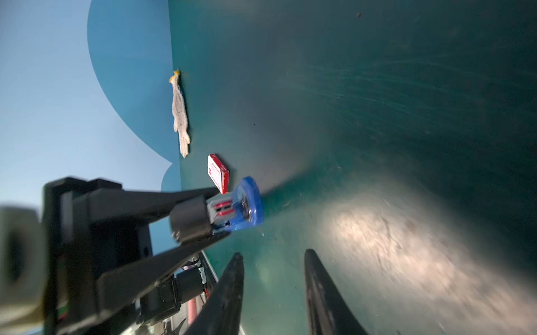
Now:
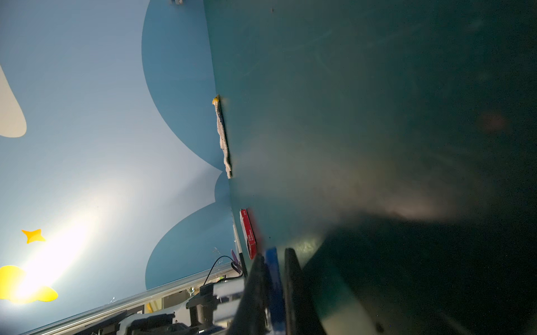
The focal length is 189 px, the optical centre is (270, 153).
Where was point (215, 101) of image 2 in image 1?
[173, 77]
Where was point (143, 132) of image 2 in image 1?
[74, 108]
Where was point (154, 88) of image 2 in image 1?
[97, 61]
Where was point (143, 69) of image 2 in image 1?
[86, 38]
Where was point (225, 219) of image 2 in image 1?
hidden
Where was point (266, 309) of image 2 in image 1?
moved
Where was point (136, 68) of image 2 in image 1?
[77, 35]
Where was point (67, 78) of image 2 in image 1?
out of view
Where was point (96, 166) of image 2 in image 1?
out of view
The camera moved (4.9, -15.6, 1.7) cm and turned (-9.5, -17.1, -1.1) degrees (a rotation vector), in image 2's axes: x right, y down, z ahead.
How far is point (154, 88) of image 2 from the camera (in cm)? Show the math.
Same point in image 1: (97, 61)
Lens distortion: small, but non-square pixels can throw off triangulation
Depth ≈ 58.5 cm
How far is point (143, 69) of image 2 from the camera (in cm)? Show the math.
Same point in image 1: (86, 38)
Lens distortion: small, but non-square pixels can throw off triangulation
Depth ≈ 56.2 cm
